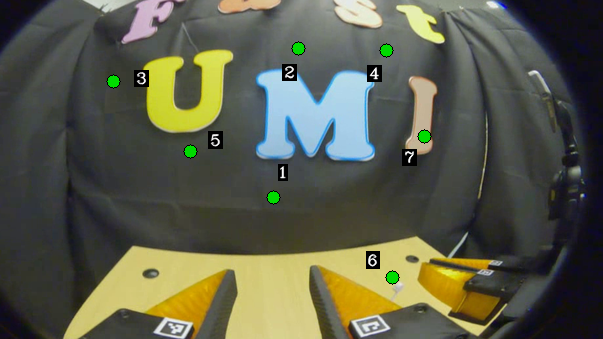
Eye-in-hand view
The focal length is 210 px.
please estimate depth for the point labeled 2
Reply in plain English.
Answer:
It's 0.547 m away.
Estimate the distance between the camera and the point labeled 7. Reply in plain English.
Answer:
0.685 m or so.
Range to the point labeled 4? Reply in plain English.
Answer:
Approximately 0.574 m.
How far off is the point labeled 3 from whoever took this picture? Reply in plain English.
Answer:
Approximately 0.468 m.
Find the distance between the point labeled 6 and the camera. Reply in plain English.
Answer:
0.573 m from the camera.
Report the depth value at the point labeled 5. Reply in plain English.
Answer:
0.596 m, roughly.
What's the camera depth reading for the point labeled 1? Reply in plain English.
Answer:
Approximately 0.674 m.
